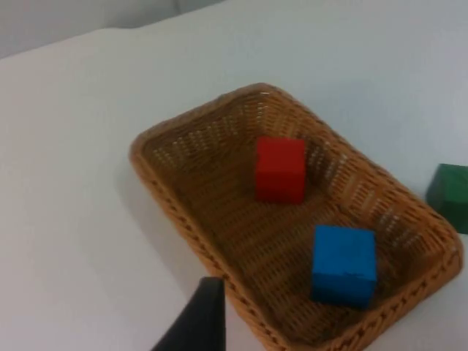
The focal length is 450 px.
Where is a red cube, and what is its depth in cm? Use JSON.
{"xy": [279, 169], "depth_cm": 44.4}
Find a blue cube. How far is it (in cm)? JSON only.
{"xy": [344, 262], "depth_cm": 37.4}
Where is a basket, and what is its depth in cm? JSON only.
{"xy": [192, 112], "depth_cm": 49.6}
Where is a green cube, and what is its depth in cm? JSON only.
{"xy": [450, 188], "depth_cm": 44.0}
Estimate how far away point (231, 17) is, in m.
0.737
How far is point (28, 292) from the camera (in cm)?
42.5
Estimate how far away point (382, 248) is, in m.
0.444
